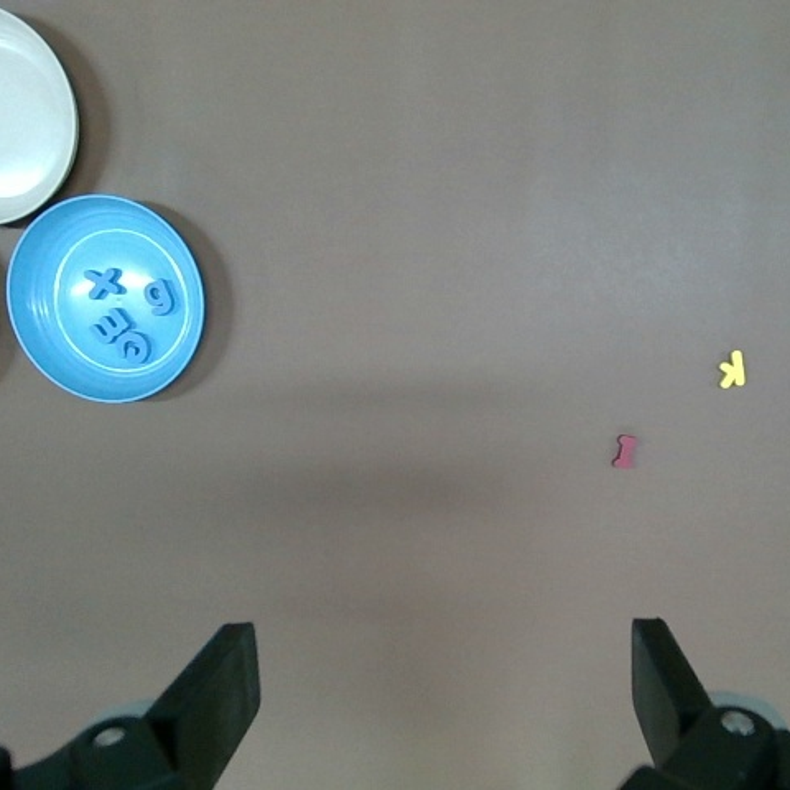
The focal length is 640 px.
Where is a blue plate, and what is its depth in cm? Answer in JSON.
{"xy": [106, 283], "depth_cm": 62.2}
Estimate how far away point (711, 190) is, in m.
0.578
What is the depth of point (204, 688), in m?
0.121
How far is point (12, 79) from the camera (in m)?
0.605
